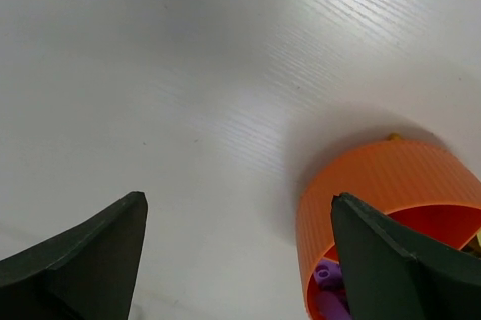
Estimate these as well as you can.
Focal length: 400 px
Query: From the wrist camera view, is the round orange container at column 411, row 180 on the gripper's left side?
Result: No.
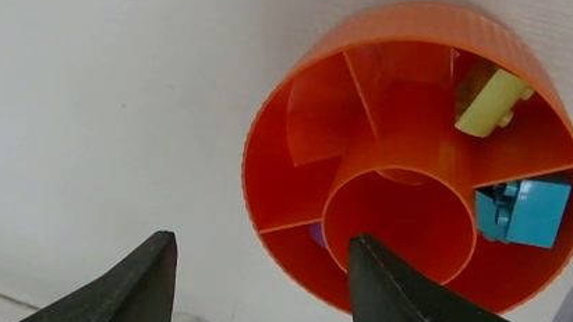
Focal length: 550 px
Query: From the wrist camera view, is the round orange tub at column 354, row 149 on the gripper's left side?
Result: No.
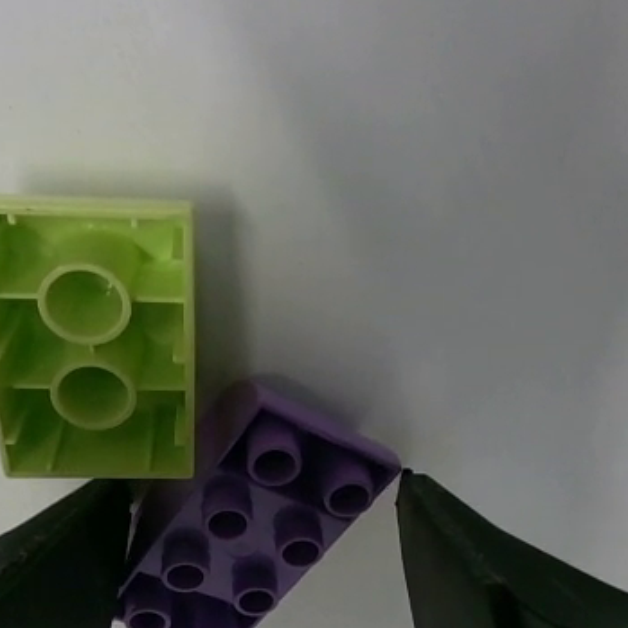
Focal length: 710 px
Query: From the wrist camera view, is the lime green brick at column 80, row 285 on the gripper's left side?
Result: Yes.
